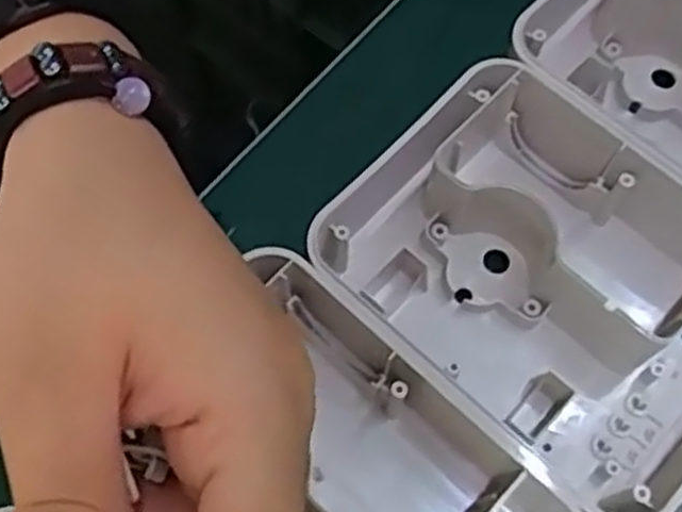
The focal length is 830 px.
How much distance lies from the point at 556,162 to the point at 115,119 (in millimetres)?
167

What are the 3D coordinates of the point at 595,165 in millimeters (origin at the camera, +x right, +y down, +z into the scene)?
(84, -30, 278)

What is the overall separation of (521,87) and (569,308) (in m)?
0.074

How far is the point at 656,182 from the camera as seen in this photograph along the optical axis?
0.854ft

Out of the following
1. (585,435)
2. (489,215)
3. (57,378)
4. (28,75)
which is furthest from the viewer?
(489,215)

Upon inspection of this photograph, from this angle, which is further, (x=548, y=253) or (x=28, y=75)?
(x=548, y=253)

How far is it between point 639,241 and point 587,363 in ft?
0.156

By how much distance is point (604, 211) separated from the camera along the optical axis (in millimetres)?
287

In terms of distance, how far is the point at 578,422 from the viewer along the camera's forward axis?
0.864ft

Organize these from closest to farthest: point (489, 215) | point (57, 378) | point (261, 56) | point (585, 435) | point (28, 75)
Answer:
point (57, 378), point (28, 75), point (585, 435), point (489, 215), point (261, 56)

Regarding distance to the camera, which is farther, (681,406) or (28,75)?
(681,406)

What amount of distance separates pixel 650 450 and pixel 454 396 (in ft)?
0.246

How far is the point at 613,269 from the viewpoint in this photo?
29.7 centimetres

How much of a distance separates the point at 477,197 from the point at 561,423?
0.080m

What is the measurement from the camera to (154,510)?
0.548ft

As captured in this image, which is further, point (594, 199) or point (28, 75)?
point (594, 199)

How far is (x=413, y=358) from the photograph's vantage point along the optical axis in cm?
23.6

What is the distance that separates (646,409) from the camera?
10.50 inches

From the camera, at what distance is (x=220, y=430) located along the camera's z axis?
0.458 ft

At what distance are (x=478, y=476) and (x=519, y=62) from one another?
0.432ft

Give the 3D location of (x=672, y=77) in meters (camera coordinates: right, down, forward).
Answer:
(0.123, -0.066, 0.313)

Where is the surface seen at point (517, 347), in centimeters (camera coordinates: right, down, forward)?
(5.9, 3.0, 27.9)

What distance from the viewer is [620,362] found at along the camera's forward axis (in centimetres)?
27.2
